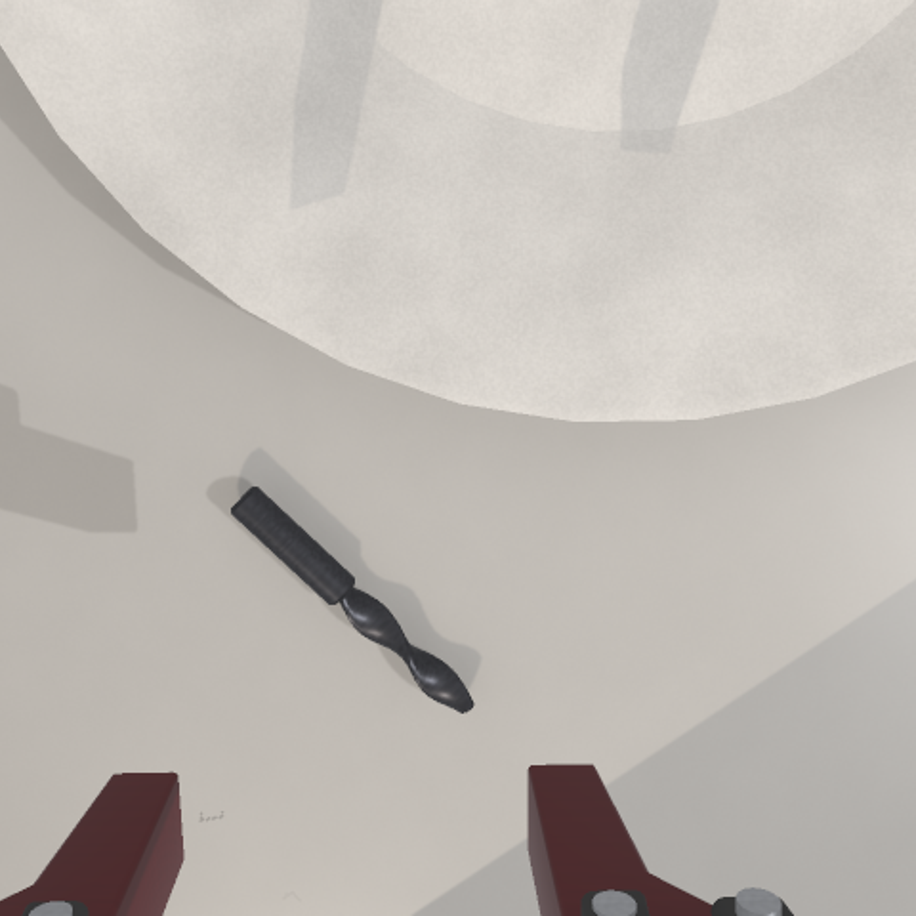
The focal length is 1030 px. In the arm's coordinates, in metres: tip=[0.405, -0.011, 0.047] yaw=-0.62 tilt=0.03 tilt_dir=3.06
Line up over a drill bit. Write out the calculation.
Drill bit: pixel (350, 598)
Where the gripper would land: (387, 601)
Gap right in the image ≈ -0.007 m
Gap up in the image ≈ 0.003 m
Image right, in the arm's axes = (cos(yaw), sin(yaw)) = (cos(-0.62), sin(-0.62)) = (0.814, -0.581)
Image up, in the arm's axes = (-sin(yaw), cos(yaw)) = (0.581, 0.814)
Move = gap right * image right + gap up * image up = -0.007 * (0.814, -0.581) + 0.003 * (0.581, 0.814) = (-0.004, 0.007) m
New position = tip + move = (0.405, -0.011) + (-0.004, 0.007) = (0.401, -0.004) m
Distance to move = sqrt((-0.004)^2 + 0.007^2) = 0.008 m
Lined up to begin with (within 0.02 m)? 0.008 < 0.02, so yes
